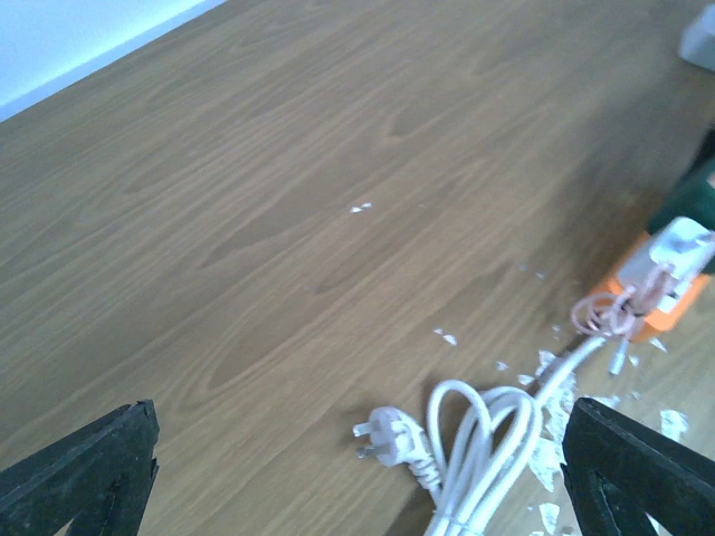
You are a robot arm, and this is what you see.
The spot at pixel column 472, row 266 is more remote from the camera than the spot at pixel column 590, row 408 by 0.25 m.
